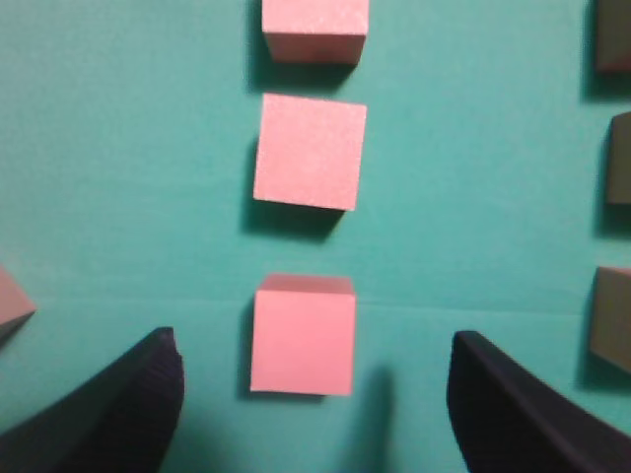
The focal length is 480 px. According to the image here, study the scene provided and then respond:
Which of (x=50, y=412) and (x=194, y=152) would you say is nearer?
(x=50, y=412)

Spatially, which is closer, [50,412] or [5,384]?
[50,412]

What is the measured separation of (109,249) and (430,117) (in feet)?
0.400

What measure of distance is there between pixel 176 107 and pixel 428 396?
135 millimetres

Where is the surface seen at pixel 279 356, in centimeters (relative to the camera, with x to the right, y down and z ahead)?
(-1.1, 4.1, 14.3)

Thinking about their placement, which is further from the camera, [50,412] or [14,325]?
[14,325]

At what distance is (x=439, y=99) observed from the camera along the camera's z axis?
168 millimetres

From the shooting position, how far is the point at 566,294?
0.171 meters

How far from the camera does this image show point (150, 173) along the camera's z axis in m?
0.171

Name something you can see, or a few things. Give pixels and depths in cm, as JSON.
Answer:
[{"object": "pink cube", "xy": [302, 335], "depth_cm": 14.3}]

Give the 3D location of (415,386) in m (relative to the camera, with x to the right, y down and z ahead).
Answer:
(0.035, 0.060, 0.174)

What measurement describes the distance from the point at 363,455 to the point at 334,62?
0.459 feet

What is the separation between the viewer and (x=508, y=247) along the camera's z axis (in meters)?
0.170

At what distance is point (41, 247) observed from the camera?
0.566 ft

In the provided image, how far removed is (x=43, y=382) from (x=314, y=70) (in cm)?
14.7

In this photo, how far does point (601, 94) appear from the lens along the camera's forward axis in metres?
0.167

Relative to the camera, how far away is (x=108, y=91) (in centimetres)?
16.9

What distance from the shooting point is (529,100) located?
0.168m
